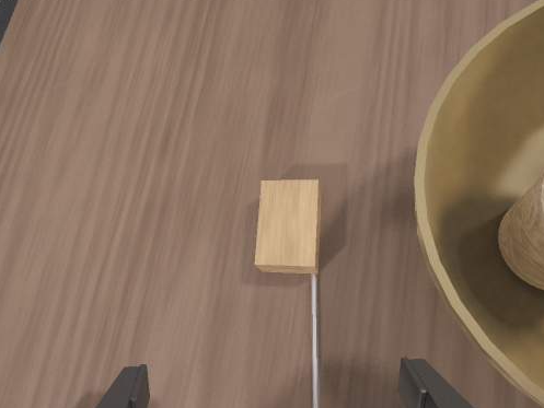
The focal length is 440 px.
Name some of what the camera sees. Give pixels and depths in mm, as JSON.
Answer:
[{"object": "block", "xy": [289, 226], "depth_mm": 209}]

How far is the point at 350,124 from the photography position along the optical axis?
241 mm

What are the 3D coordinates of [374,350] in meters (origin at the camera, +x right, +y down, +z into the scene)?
(0.046, 0.066, 0.200)

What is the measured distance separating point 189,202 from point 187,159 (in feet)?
0.090

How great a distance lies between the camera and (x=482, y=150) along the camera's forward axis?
0.201m

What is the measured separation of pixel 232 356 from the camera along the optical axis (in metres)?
0.210

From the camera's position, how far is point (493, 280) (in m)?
0.193

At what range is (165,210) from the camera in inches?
9.61

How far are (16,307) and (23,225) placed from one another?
0.050m

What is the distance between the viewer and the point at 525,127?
0.205 metres

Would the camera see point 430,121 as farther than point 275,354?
No

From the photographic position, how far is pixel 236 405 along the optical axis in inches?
7.96

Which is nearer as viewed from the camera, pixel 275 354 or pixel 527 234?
pixel 527 234

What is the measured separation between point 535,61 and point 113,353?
23.4 centimetres

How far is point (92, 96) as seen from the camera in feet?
0.927

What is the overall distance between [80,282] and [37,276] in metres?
0.029

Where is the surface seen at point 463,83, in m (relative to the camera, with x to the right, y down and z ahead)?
(0.071, -0.045, 0.171)
